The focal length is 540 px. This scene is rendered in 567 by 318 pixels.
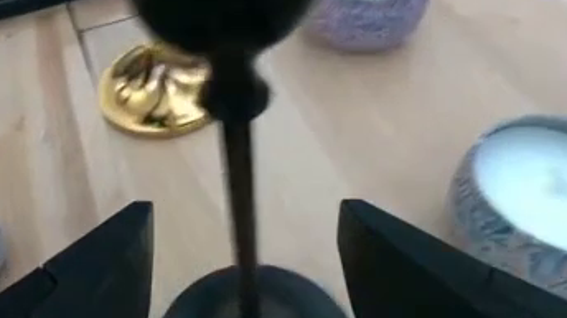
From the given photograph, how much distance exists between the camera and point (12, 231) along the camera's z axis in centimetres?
37.2

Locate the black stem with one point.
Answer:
(241,226)

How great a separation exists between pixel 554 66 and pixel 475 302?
47.7cm

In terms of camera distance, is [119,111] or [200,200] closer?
[200,200]

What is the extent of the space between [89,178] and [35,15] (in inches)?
9.95

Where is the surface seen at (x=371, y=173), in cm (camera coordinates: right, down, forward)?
(3.4, 0.6, 22.6)

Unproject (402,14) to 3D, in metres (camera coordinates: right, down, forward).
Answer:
(0.054, -0.068, 0.256)

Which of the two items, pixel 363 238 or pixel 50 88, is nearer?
pixel 363 238

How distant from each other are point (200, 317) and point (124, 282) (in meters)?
0.096

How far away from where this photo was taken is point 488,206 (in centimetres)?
17.9

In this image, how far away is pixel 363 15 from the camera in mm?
252

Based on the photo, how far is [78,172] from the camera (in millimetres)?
408

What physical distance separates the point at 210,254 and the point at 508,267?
0.100m

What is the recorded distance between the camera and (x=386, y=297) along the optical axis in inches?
3.49

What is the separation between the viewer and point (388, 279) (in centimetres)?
8.7

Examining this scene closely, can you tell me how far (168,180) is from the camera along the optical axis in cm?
22.4

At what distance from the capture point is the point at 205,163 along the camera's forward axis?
23.0 cm

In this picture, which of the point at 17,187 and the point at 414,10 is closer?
the point at 414,10
